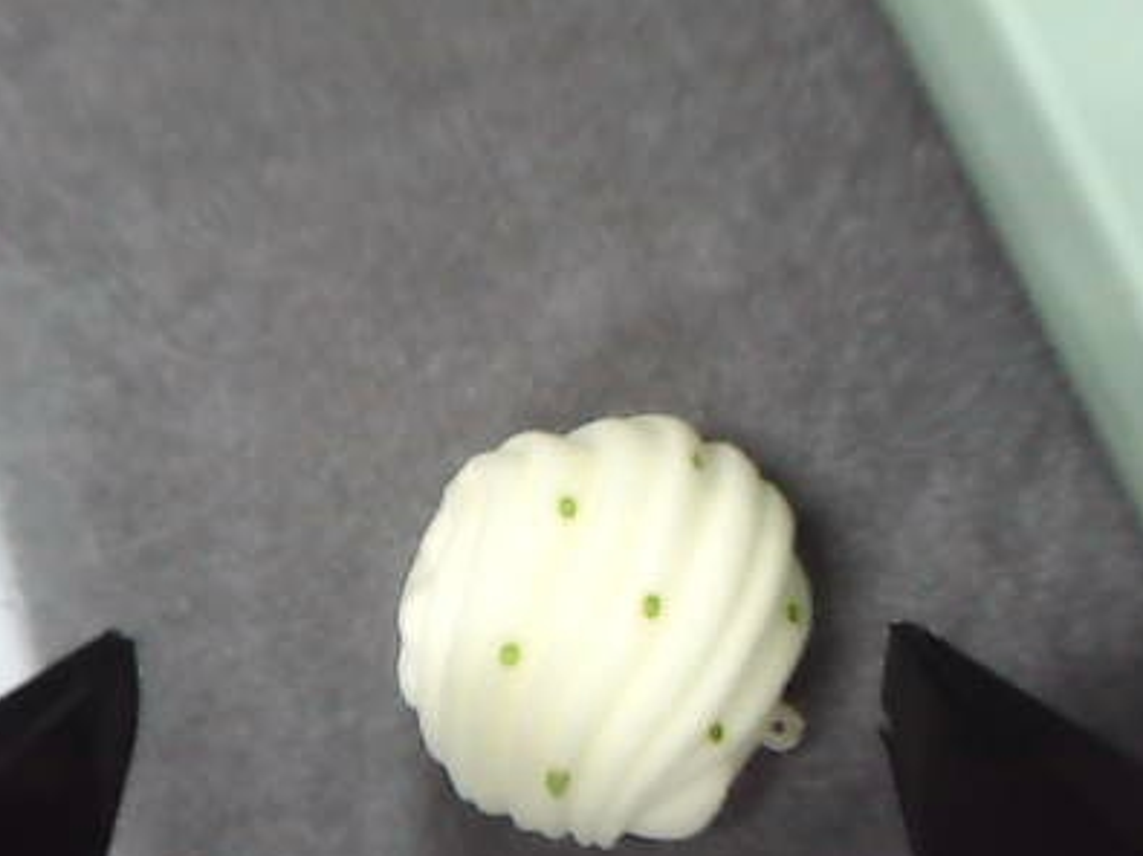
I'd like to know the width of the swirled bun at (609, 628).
5.3 centimeters
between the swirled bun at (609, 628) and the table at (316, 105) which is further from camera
the table
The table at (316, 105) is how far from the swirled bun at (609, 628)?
9.9 centimeters
